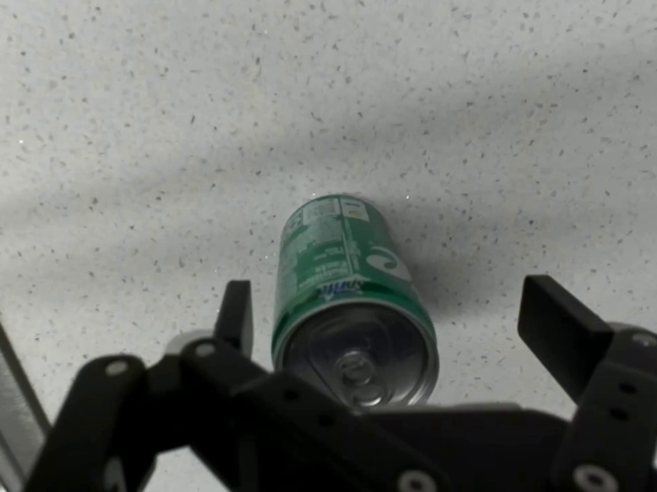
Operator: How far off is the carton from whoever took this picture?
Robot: Not in frame.
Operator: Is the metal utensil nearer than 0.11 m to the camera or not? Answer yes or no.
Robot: No metal utensil in this image.
Operator: Point to a can.
Robot: x=336, y=249
